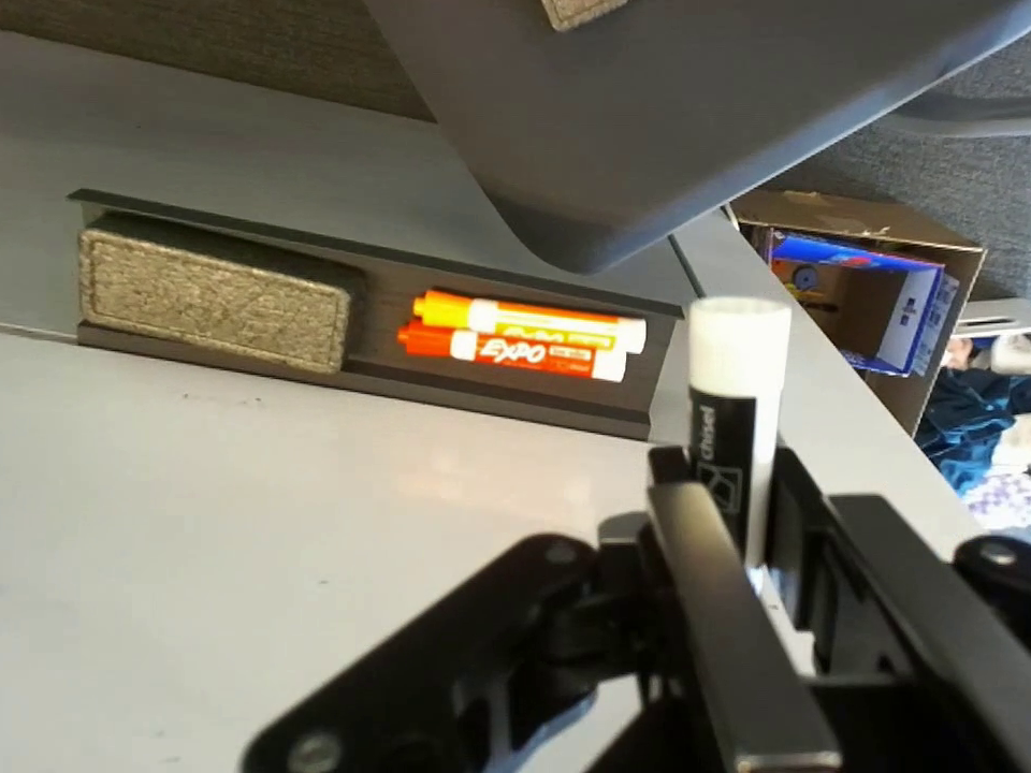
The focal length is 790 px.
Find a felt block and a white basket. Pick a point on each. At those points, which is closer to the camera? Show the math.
Felt block: pixel (214, 294), depth ≈ 38.9 cm
White basket: pixel (1030, 310), depth ≈ 138.9 cm
Compare the depths: 38.9 < 138.9
Answer: felt block
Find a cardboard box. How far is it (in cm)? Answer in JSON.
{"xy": [842, 210], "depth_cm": 121.8}
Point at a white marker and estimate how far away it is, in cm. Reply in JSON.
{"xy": [734, 420], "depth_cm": 14.5}
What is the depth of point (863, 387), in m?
0.610
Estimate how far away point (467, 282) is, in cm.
41.3
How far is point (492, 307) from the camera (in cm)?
41.3
